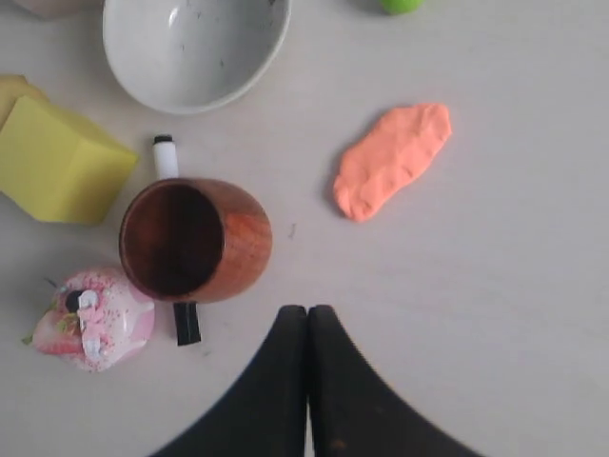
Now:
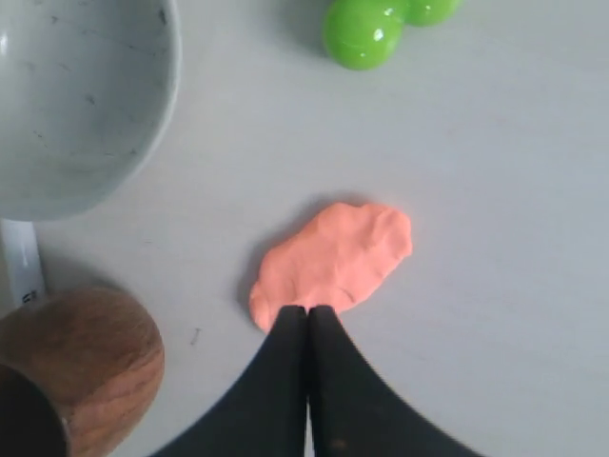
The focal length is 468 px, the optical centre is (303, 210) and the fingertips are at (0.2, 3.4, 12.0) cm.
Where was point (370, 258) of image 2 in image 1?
[421, 141]
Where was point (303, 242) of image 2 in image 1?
[370, 138]
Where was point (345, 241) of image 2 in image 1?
[402, 131]
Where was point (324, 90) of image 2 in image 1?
[380, 37]
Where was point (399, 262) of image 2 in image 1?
[443, 142]
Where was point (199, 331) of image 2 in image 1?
[295, 226]
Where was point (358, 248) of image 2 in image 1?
[412, 134]
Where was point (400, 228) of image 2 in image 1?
[441, 115]
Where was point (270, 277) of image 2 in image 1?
[348, 169]
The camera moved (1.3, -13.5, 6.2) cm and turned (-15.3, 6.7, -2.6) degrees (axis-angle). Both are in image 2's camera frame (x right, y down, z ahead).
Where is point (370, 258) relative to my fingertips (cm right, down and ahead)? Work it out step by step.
Match in image 1: (421, 141)
Lens distortion: small
With the camera's turn undone = (421, 141) rotated by (15.3, -6.7, 2.6) degrees = (377, 13)
Disparity in y = 13 - 258 = -245 px
Pixels from centre = 13 - 210 = -197 px
Depth = (focal length * move down - pixels from centre * move ahead) / disparity = (468 * (-13.5) - (-197) * 6.2) / (-245) = (-6318 - (-1221.4)) / (-245) = -5096.6 / (-245) = 20.8 cm
Right of the camera = (x - centre x) * depth / focal length = (370 - 303) * 20.8 / 468 = 3.0 cm
Down from the camera = (y - centre y) * depth / focal length = (258 - 210) * 20.8 / 468 = 2.1 cm
Offset = (right, down, depth) - fingertips = (3.0, 2.1, 20.8) - (0.2, 3.4, 12.0) = (2.8, -1.3, 8.8) cm
Would closing now pinch that exact spot? no
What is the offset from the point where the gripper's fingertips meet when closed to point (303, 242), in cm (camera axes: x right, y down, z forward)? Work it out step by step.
Match in image 1: (370, 138)
Lens distortion: small
With the camera's turn undone = (370, 138) rotated by (15.3, -6.7, 2.6) degrees = (324, 5)
Disparity in y = 5 - 242 = -237 px
Pixels from centre = 5 - 210 = -205 px
Depth = (focal length * move down - pixels from centre * move ahead) / disparity = (468 * (-13.5) - (-205) * 6.2) / (-237) = (-6318 - (-1271)) / (-237) = -5047 / (-237) = 21.3 cm
Right of the camera = (x - centre x) * depth / focal length = (303 - 303) * 21.3 / 468 = 0.0 cm
Down from the camera = (y - centre y) * depth / focal length = (242 - 210) * 21.3 / 468 = 1.5 cm
Offset = (right, down, depth) - fingertips = (0.0, 1.5, 21.3) - (0.2, 3.4, 12.0) = (-0.2, -1.9, 9.3) cm
Would closing now pinch that exact spot? no
